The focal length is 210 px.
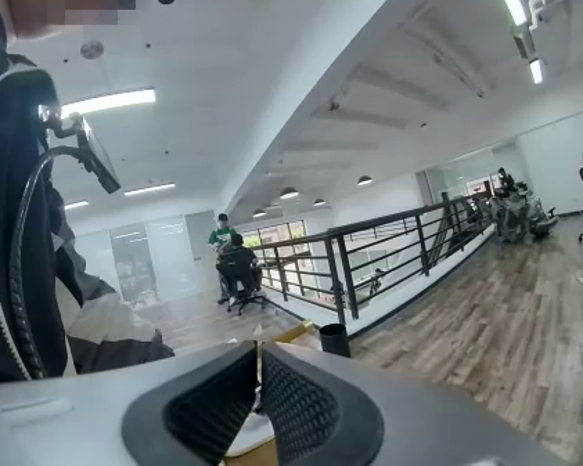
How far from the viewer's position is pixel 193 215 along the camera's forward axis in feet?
18.29

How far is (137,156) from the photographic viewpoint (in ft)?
13.01

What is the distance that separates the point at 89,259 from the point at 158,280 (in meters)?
2.21

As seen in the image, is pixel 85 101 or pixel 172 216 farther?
pixel 172 216

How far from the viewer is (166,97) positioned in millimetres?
2659

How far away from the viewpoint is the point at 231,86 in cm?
292.1

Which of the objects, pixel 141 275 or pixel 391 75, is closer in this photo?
pixel 391 75

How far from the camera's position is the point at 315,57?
4.628 ft

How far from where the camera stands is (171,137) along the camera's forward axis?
376.5 centimetres

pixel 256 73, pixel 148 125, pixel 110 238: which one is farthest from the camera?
pixel 110 238

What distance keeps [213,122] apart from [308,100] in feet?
9.50

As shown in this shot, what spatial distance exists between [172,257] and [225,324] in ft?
10.80

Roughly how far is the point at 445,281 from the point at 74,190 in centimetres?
826.2

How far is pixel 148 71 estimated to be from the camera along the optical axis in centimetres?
202.9

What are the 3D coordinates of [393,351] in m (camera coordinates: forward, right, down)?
(1.451, 0.824, 0.915)

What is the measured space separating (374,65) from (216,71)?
260.6cm

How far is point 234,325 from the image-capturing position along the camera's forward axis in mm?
2833

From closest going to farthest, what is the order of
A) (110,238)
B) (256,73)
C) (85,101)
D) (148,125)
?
(85,101)
(256,73)
(148,125)
(110,238)

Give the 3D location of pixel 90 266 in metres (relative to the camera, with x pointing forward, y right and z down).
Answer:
(4.252, -5.596, 0.922)

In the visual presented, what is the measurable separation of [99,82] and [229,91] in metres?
2.02

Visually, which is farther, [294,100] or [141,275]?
[141,275]

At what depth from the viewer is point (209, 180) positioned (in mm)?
5779

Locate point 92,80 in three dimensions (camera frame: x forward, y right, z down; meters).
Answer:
(1.667, -2.566, -2.111)
